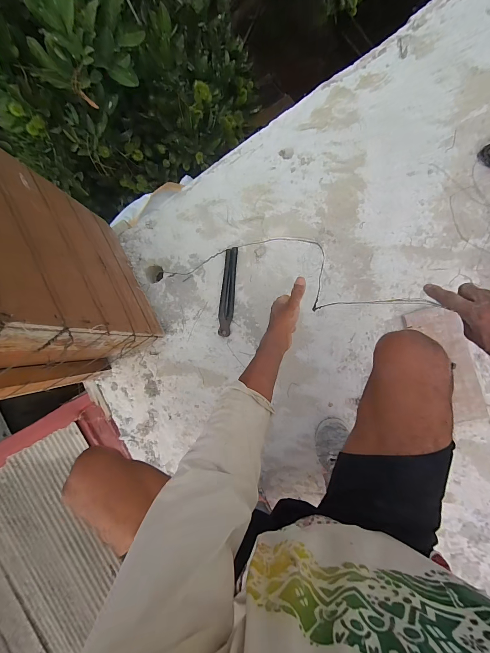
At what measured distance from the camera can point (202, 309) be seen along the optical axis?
817 mm

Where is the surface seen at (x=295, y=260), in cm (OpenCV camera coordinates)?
(14.3, -18.7, 78.9)

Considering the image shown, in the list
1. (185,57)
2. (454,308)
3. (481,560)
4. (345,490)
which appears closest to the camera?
(454,308)

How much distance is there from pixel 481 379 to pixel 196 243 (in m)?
0.838

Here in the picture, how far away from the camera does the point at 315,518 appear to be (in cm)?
48.4

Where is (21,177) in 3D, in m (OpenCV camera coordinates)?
(-0.434, -0.290, 0.546)

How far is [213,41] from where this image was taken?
4.554ft

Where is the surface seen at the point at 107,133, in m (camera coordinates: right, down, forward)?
(-0.640, -0.902, 1.312)

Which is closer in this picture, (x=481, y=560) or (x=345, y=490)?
(x=345, y=490)

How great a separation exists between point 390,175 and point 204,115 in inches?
37.09

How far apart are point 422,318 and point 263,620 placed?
2.300 feet

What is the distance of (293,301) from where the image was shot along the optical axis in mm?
526

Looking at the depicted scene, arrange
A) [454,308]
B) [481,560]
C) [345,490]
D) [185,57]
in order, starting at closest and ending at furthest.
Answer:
[454,308], [345,490], [481,560], [185,57]

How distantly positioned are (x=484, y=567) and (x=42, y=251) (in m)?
1.185

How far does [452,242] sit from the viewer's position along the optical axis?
0.733 m

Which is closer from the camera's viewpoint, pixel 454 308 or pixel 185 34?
pixel 454 308

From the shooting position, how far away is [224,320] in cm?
79.0

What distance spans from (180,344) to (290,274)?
37.3 cm

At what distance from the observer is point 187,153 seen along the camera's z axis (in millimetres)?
1385

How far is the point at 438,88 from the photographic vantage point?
753mm

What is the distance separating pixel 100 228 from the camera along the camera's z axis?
2.513ft

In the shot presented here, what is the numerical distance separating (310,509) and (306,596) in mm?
294

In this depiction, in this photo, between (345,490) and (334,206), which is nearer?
(345,490)
